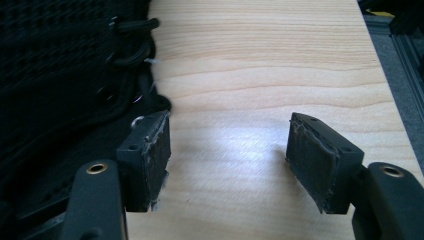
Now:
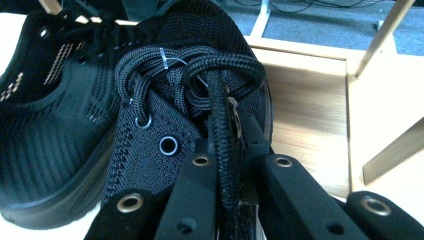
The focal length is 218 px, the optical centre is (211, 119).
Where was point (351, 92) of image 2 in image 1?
out of view
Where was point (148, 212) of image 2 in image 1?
on the gripper
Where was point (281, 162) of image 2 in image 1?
on the gripper
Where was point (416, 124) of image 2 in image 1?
out of view
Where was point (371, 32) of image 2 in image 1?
out of view
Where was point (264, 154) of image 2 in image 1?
on the gripper
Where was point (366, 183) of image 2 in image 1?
out of view
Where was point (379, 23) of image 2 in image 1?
out of view
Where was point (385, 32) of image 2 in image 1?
out of view
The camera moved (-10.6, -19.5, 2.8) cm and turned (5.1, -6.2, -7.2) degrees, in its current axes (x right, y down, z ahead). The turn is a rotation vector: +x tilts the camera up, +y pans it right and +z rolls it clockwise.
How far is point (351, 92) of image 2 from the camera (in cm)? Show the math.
Same point in image 1: out of view, so can't triangulate
Depth by eye ≈ 24.6 cm
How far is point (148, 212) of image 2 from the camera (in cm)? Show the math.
Same point in image 1: it moves with the camera, so can't triangulate
Depth by eye ≈ 5.5 cm
